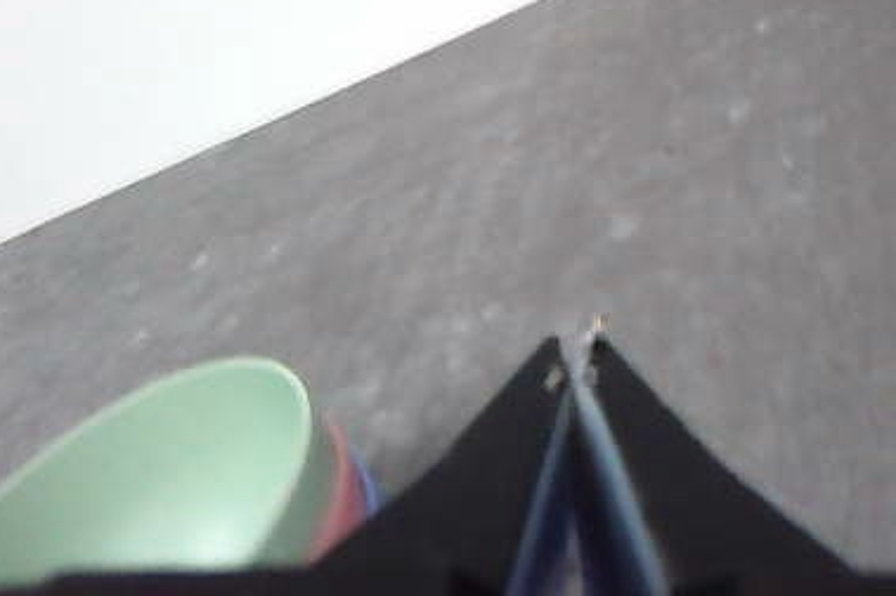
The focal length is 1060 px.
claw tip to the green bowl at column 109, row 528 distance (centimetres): 32.3
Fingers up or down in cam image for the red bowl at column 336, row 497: down
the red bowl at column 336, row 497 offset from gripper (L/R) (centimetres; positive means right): -6.9
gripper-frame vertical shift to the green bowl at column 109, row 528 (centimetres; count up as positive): -19.3
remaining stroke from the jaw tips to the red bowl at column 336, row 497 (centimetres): 14.1
